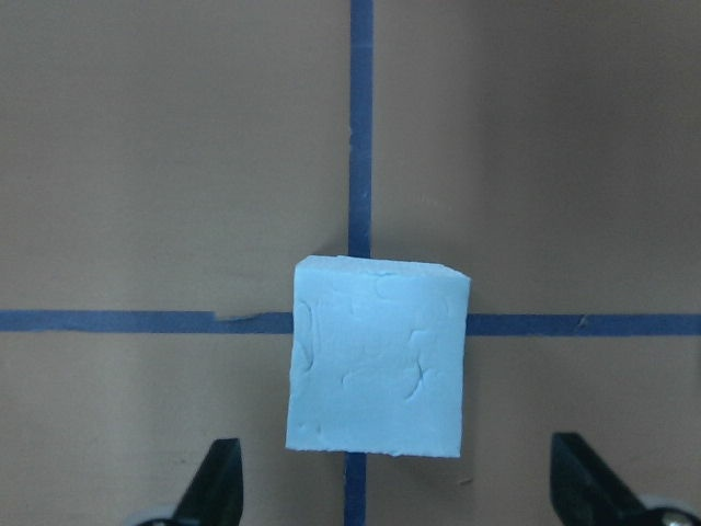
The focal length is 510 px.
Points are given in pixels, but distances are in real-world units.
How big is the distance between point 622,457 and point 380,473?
0.350 ft

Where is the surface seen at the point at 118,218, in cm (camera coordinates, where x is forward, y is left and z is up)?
(21.0, 9.8, 1.8)

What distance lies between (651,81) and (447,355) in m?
0.144

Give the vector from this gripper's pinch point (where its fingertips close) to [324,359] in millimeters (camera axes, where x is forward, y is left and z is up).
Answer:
(3, 22, 27)

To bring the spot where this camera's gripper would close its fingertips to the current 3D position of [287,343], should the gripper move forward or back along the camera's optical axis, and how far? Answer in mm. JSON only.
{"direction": "forward", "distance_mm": 56}

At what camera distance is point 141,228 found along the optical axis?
8.30 inches

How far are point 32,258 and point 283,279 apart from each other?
10.5cm

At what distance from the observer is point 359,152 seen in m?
0.209

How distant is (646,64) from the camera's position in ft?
0.674

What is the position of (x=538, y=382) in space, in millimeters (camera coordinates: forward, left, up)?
(218, -79, -52)

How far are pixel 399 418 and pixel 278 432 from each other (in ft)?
0.251

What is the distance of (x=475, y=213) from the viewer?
21.1cm

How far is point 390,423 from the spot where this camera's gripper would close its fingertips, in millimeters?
8

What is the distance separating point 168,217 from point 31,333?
7.8 centimetres

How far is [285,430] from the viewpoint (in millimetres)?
221

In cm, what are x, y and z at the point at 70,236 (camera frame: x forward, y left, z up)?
(21.1, 11.9, 1.1)

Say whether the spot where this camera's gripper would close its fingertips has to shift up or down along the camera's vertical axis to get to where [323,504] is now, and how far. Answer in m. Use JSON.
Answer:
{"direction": "down", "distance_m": 0.049}

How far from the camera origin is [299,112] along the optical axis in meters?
0.207

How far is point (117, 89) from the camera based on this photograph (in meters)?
0.205

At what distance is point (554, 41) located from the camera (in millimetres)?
204

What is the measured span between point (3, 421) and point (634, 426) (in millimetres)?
274

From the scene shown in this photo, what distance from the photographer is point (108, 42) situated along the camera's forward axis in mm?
203
